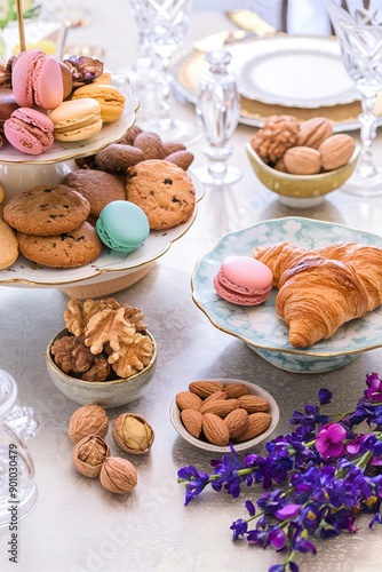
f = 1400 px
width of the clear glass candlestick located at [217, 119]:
0.05 meters
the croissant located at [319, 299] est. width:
0.07 meters
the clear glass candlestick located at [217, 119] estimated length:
0.16 meters
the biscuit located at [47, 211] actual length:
0.08 meters
